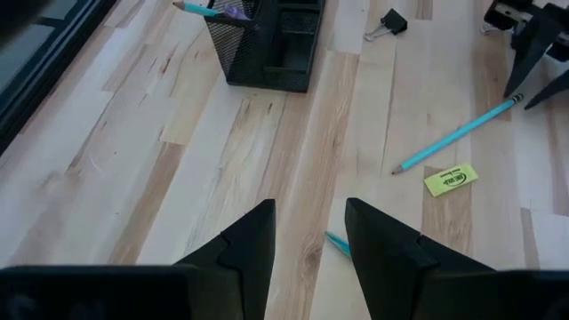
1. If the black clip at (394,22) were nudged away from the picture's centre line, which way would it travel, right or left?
Right
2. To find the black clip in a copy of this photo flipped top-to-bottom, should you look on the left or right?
Right
